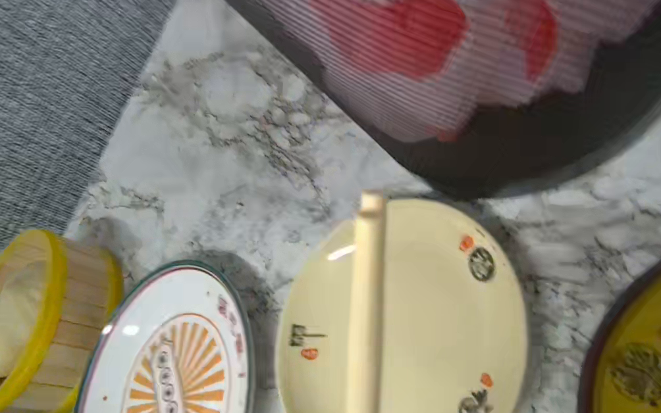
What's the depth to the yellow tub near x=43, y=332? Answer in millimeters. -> around 380 millimeters
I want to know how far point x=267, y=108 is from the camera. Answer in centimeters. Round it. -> around 42 centimeters
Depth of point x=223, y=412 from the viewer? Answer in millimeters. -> around 299 millimeters
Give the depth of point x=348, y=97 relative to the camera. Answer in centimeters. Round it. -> around 22 centimeters
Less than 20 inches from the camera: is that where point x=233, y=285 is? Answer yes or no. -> yes
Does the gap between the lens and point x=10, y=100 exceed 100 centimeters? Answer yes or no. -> no
